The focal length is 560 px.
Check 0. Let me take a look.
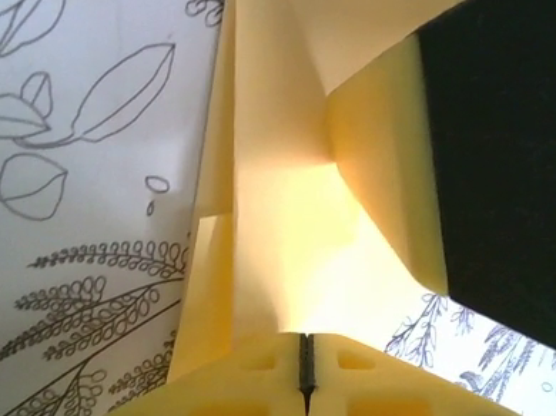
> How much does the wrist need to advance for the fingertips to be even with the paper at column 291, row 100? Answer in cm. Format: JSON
{"result_cm": 3}
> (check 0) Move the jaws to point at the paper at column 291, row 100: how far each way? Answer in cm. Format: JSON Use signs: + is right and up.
{"right_cm": 0, "up_cm": 4}
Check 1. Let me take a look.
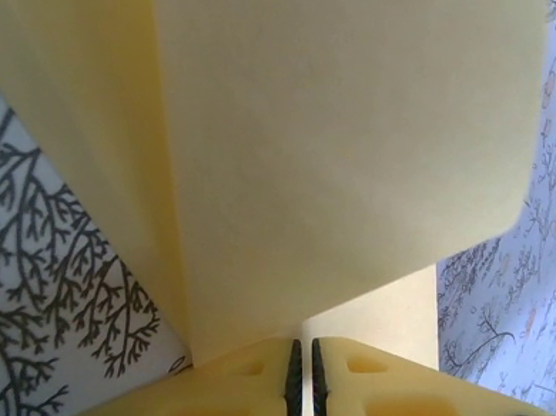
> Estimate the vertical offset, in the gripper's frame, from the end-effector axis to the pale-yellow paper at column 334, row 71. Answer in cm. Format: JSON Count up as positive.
{"up_cm": 5}
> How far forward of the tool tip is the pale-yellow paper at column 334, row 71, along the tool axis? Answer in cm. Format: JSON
{"result_cm": 1}
